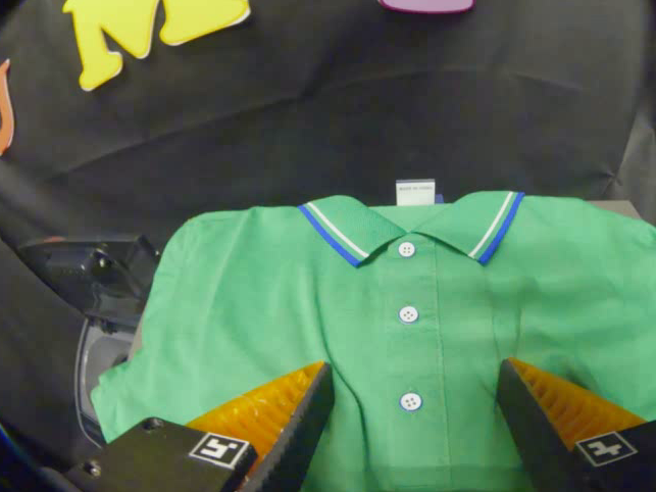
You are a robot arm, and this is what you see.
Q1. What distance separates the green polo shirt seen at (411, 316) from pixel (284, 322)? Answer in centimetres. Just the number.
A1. 6.3

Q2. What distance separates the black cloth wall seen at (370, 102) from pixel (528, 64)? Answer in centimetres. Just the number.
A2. 27.4

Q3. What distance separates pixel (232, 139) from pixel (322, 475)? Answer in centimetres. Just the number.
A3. 58.5

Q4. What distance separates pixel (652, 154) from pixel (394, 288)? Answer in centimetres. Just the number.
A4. 56.0

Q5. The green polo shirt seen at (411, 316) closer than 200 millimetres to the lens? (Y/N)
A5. Y

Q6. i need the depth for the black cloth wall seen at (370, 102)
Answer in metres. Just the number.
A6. 0.499

